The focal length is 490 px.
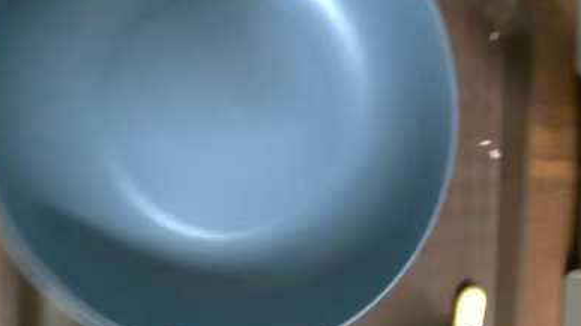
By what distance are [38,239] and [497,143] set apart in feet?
0.902

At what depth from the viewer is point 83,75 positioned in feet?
0.680

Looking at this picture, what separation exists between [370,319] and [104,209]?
16.0 centimetres

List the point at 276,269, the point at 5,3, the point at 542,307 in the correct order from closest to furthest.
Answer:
the point at 5,3
the point at 276,269
the point at 542,307

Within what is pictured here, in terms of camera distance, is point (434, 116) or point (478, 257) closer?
point (434, 116)

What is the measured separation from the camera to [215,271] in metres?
0.233

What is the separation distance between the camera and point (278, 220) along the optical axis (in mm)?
250

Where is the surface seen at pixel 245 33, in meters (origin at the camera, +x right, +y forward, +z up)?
(-0.021, 0.241, 0.062)

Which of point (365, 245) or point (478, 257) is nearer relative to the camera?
point (365, 245)

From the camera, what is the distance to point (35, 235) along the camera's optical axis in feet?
0.560

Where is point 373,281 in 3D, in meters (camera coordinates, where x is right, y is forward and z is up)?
(0.039, 0.226, -0.056)

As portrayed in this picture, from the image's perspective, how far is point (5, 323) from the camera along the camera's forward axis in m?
0.201

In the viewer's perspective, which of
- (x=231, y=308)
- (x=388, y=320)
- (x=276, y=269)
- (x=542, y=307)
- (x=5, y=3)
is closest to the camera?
(x=5, y=3)

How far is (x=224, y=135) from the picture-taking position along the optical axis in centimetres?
23.8

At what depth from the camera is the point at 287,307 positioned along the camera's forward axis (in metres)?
0.223

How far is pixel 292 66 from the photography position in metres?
0.252

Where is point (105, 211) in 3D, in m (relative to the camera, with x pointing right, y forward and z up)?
(-0.078, 0.211, -0.021)

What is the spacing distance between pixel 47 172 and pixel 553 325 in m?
0.364

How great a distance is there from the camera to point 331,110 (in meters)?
0.262

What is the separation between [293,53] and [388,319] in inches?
6.44

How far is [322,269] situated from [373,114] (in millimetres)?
86

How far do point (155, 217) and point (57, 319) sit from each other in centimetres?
5.8

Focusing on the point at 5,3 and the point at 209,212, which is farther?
the point at 209,212
